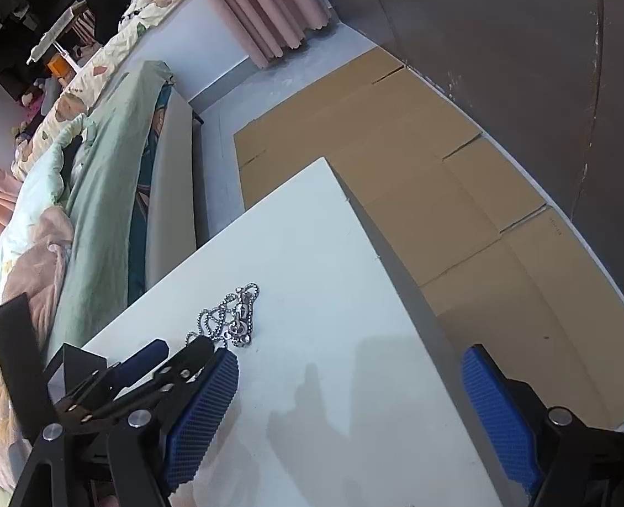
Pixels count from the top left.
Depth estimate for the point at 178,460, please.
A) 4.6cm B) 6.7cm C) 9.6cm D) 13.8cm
B
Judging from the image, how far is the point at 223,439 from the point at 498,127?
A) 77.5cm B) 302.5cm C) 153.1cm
A
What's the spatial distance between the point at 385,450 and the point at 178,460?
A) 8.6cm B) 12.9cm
B
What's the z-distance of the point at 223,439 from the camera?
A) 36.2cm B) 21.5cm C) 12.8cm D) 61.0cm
B
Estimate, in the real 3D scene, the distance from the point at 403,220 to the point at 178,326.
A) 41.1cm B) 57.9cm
B
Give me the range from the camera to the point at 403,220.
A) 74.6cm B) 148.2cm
A
